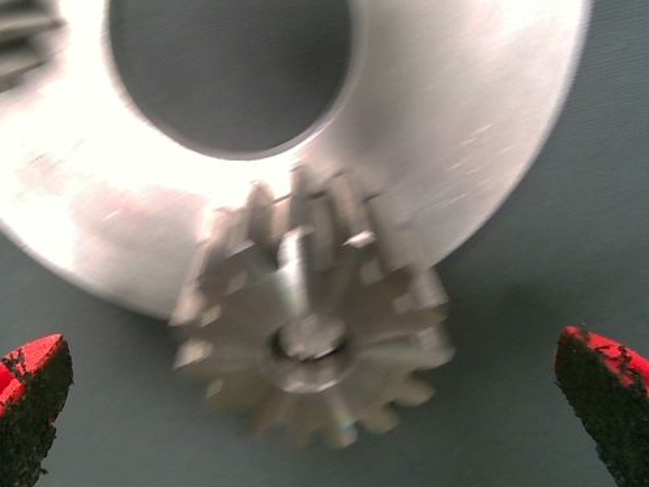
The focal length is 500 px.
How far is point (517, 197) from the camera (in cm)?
11.8
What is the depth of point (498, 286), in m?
0.128
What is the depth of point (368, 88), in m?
0.101
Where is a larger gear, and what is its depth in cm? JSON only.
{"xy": [308, 317], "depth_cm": 9.0}
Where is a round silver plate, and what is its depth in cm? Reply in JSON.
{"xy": [470, 17], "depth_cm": 9.4}
